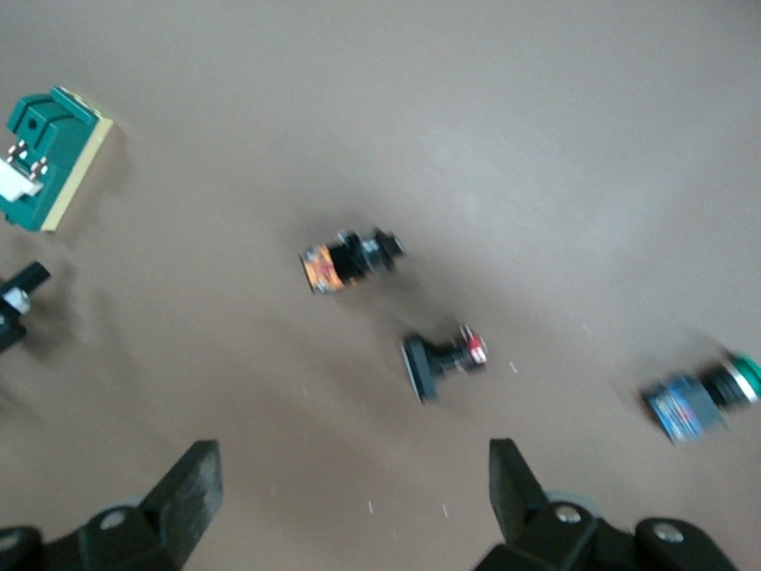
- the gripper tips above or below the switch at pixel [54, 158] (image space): below
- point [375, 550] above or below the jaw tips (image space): below
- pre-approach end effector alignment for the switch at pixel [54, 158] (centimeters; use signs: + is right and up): (-26.0, 14.0)
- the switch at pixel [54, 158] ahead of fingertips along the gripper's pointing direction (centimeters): 23.4
